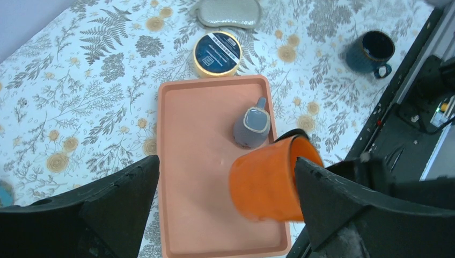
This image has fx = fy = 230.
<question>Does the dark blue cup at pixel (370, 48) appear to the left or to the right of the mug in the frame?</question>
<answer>right</answer>
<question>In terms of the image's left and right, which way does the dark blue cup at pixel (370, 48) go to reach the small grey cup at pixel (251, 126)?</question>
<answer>left</answer>
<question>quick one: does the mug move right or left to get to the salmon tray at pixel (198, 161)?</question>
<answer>left</answer>
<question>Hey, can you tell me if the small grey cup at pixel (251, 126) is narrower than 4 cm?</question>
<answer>no</answer>
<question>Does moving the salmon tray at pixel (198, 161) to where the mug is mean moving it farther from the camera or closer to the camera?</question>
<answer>closer</answer>
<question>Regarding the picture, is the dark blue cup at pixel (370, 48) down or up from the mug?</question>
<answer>up</answer>
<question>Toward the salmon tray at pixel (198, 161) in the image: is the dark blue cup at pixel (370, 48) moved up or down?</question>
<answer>down</answer>
